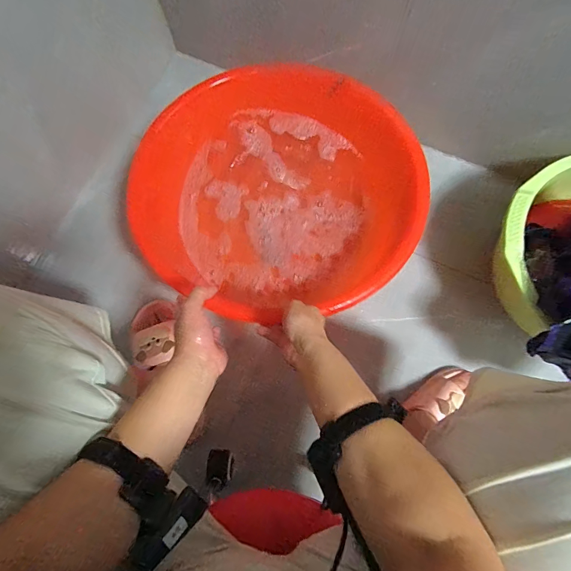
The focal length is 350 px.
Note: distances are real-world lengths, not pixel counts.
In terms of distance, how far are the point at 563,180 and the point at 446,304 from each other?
342mm

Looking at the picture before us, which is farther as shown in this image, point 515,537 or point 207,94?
point 207,94

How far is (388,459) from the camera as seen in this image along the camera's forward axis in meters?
0.29

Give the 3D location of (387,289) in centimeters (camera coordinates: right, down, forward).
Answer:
(20.6, 0.8, 71.7)

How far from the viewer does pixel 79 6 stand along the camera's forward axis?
59.1 cm

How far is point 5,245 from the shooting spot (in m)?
0.62

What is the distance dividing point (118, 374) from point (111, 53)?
0.62 meters

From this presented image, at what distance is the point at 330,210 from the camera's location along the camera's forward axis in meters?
0.74

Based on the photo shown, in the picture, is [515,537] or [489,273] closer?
[515,537]

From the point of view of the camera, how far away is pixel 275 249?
2.347ft

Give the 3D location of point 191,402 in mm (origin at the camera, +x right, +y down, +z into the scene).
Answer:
(-100, 124, 375)

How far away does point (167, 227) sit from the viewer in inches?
27.09

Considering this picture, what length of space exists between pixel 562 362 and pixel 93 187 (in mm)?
917

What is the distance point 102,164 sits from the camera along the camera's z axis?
0.76m

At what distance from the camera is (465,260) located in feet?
2.35

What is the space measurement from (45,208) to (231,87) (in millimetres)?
425

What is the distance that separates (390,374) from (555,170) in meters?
0.45

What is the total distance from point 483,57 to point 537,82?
0.10 metres

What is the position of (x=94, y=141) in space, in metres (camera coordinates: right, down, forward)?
(-0.388, -0.292, 0.719)

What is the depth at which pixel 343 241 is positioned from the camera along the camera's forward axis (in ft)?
2.37

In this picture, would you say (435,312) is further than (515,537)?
Yes
